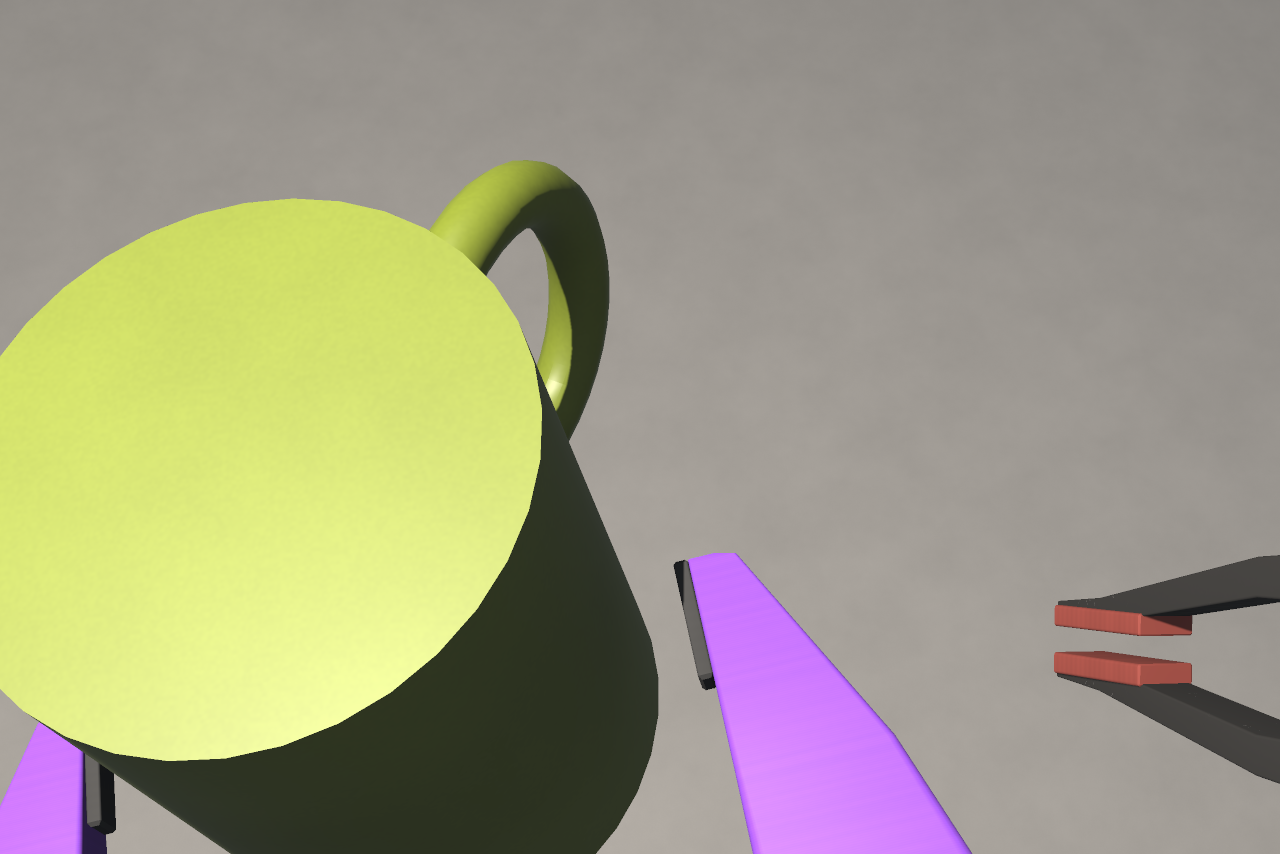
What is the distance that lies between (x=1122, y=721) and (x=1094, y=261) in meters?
0.433

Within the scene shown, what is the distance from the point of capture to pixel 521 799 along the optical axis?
9.08 inches

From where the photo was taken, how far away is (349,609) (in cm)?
19.1

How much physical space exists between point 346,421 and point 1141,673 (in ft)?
1.059

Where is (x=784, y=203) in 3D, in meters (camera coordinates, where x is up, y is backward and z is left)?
(0.207, -1.594, -0.134)

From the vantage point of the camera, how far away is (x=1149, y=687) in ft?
1.527

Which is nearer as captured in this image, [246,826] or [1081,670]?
[246,826]

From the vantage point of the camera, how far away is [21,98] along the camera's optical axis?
1.655 m

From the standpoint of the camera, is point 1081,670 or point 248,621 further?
point 1081,670

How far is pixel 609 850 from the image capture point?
4.335ft

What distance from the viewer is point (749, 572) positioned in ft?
0.761

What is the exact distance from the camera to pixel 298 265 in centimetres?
21.5

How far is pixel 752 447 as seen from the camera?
147.9cm

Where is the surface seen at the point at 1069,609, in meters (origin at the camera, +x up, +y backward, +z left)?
(-0.053, -0.496, -0.124)

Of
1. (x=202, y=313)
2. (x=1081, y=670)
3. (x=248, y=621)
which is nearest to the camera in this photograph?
(x=248, y=621)

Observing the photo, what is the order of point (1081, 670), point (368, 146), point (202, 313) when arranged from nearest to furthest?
point (202, 313) → point (1081, 670) → point (368, 146)

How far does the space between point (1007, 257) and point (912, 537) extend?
0.297 m

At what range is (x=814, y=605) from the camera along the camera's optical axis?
1412mm

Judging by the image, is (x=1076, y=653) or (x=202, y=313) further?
(x=1076, y=653)

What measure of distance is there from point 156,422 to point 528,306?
1.343 metres

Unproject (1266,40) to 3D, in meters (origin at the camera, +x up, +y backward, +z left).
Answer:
(0.377, -1.678, -0.611)

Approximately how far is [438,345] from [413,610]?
34 mm

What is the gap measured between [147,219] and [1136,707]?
129.4cm
